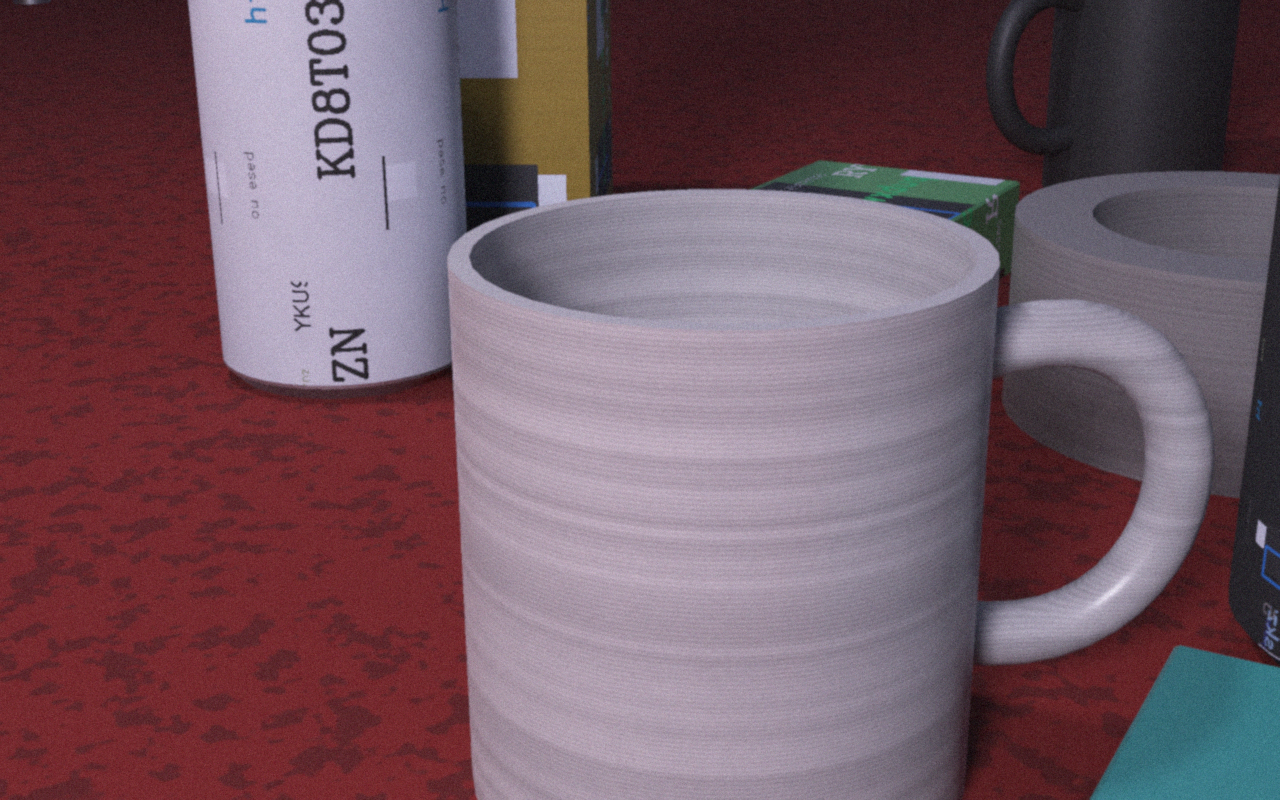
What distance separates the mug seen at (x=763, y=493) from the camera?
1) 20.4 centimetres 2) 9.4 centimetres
1) 20.4 centimetres
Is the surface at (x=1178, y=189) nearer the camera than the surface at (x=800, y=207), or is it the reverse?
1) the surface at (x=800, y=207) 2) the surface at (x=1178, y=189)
1) the surface at (x=800, y=207)
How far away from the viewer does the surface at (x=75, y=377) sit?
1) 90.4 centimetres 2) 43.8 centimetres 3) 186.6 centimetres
2) 43.8 centimetres
